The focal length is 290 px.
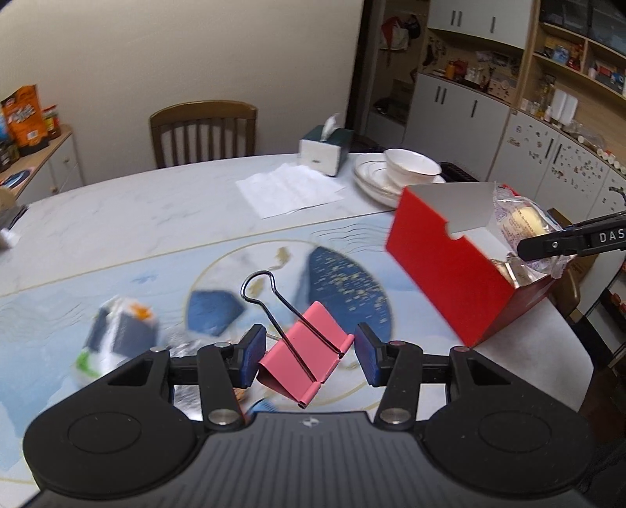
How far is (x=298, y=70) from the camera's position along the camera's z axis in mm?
1123

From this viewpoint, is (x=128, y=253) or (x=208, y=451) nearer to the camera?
(x=208, y=451)

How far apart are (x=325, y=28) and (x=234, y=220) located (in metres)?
1.146

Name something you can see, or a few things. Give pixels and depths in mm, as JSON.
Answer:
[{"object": "pink binder clip", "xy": [303, 362], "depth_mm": 135}, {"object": "table", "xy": [129, 207], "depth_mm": 466}]

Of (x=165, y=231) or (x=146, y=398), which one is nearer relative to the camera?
(x=146, y=398)

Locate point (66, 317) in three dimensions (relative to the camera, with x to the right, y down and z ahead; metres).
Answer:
(-0.316, 0.074, 0.276)

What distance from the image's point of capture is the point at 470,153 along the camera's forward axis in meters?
1.943

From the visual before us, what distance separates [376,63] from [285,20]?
7.049 ft

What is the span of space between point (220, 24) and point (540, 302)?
1352 mm

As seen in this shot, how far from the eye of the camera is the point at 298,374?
132 millimetres

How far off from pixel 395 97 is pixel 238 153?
7.022 feet

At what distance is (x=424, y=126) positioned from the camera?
7.545ft

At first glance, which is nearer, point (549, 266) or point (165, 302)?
point (549, 266)

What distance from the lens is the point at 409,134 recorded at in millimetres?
2503

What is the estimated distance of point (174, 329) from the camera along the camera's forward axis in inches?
11.74

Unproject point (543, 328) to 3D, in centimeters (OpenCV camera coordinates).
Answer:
(37.3, 10.9, 35.0)

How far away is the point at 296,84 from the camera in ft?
3.838

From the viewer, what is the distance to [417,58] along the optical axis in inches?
85.72
